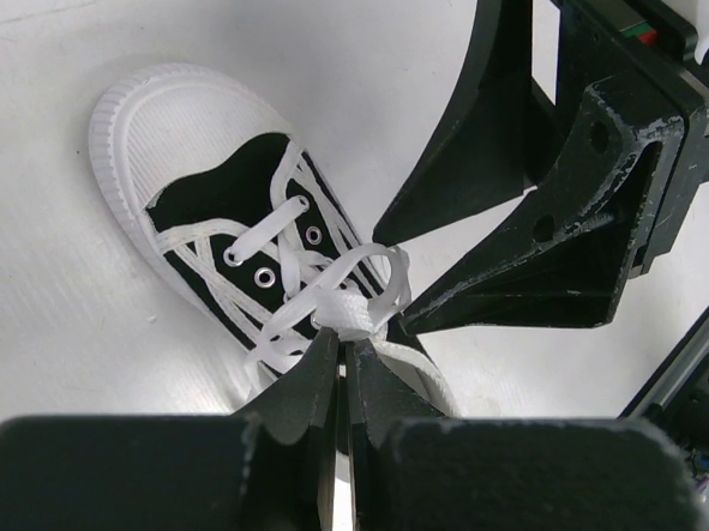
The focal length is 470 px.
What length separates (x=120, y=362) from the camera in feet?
0.715

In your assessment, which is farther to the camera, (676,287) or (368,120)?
(676,287)

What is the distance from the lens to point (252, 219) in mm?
206

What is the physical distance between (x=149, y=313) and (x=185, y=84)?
0.350 feet

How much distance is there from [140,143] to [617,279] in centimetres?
18.4

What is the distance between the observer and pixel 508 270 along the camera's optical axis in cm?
16.6

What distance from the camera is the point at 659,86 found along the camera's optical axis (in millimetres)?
111

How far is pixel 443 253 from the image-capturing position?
32.6 centimetres

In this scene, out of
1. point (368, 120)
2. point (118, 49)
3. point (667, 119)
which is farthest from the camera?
point (368, 120)

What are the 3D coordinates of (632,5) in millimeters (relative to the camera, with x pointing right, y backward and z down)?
(74, -128, -69)

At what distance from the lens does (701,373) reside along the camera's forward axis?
20.53 inches

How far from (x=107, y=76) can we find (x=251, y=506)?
0.765ft

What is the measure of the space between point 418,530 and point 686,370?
0.614 meters

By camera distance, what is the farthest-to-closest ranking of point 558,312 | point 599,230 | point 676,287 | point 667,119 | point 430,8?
1. point 676,287
2. point 430,8
3. point 558,312
4. point 599,230
5. point 667,119

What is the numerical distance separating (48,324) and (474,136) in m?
0.198

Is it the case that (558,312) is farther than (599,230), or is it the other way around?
(558,312)

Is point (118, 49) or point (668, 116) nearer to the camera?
point (668, 116)

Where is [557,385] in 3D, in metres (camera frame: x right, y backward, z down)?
(0.173, -0.400, 0.103)

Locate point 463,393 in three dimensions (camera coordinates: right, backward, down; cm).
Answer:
(8.0, -34.1, 9.4)

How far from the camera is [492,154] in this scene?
19.8 centimetres

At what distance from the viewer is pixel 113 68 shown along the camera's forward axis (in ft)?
0.707

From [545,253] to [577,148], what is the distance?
46mm

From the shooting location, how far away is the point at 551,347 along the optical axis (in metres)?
0.393
